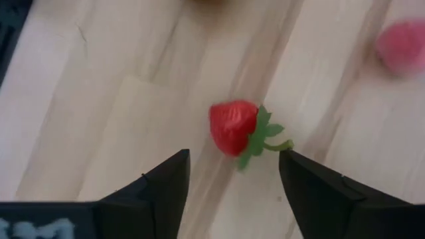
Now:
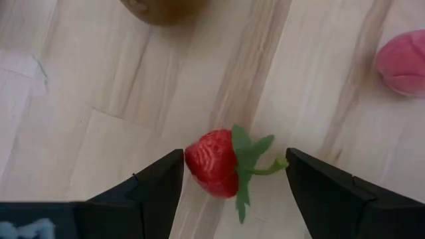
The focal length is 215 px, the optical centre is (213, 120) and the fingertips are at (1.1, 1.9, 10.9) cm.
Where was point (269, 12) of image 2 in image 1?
out of view
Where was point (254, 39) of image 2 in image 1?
[274, 18]
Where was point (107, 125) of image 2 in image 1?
[138, 88]
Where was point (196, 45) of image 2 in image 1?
[222, 23]
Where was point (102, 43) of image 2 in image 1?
[139, 13]
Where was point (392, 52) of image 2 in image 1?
[390, 35]
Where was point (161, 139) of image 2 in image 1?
[186, 103]
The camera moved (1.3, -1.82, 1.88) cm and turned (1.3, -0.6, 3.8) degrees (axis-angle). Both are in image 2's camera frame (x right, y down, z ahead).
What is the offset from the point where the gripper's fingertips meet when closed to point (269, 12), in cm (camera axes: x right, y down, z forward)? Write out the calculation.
Same point in image 1: out of view, so can't triangulate
Estimated depth ≈ 11.6 cm
Right of the camera = (x - centre x) * depth / focal length = (269 - 213) * 11.6 / 215 = 3.0 cm
Down from the camera = (y - centre y) * depth / focal length = (12 - 120) * 11.6 / 215 = -5.8 cm
Offset = (right, down, depth) - fingertips = (3.0, -5.8, 11.6) - (1.1, 1.9, 10.9) = (1.9, -7.7, 0.7) cm
If I closed now, would that point be between the fingertips? no
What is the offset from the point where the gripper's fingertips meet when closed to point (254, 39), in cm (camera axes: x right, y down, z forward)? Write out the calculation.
Same point in image 1: (274, 18)
Lens distortion: small
With the camera's turn undone = (274, 18) rotated by (-1.3, 0.6, -3.8) degrees = (269, 20)
Shift in y = 20 - 39 = -19 px
Pixels from centre = 20 - 120 = -100 px
Depth = (focal length * move down - pixels from centre * move ahead) / shift = (215 * (-1.82) - (-100) * 1.88) / (-19) = (-391.3 - (-188)) / (-19) = -203.3 / (-19) = 10.7 cm
Right of the camera = (x - centre x) * depth / focal length = (254 - 213) * 10.7 / 215 = 2.0 cm
Down from the camera = (y - centre y) * depth / focal length = (39 - 120) * 10.7 / 215 = -4.0 cm
Offset = (right, down, depth) - fingertips = (2.0, -4.0, 10.7) - (1.1, 1.9, 10.9) = (0.9, -5.9, -0.2) cm
If I closed now, would that point be between the fingertips? no
